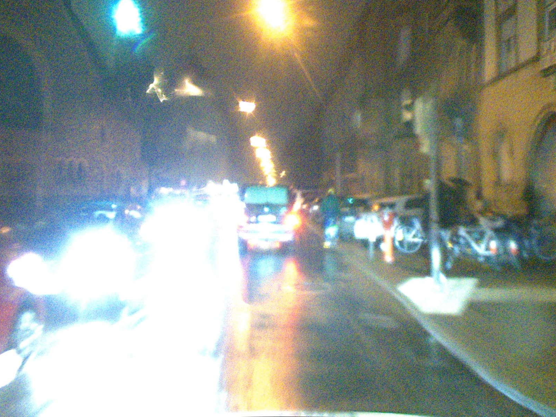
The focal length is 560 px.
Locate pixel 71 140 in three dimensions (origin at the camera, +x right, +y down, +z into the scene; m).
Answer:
(-16.57, -5.15, 45.11)

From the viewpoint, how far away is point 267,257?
651 inches

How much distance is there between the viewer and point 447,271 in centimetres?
990

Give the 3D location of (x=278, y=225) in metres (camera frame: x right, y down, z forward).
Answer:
(0.02, 0.47, 16.55)

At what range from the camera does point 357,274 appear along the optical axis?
34.2ft

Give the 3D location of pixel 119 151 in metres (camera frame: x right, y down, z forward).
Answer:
(-14.46, -4.94, 51.20)

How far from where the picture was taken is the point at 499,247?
11.1m

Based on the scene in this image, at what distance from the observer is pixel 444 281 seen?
29.5 ft

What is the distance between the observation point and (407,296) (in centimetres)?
833

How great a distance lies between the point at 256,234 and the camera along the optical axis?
1654cm

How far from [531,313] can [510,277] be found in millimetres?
2365

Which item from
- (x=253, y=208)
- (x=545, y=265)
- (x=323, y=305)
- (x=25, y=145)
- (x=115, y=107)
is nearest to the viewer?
(x=323, y=305)

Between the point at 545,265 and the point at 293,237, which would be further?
the point at 293,237

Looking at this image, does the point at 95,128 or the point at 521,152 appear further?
the point at 95,128

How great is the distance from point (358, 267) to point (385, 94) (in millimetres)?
32437

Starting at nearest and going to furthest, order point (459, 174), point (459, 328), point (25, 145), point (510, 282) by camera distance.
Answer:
point (459, 328) → point (510, 282) → point (459, 174) → point (25, 145)

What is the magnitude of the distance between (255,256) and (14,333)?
11845 millimetres

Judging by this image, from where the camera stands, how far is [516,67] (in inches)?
773

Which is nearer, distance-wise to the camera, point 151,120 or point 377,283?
point 377,283

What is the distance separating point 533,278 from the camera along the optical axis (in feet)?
29.4

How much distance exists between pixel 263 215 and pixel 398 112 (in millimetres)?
21087

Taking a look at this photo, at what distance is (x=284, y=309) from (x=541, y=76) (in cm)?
1421

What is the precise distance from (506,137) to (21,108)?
34297 mm
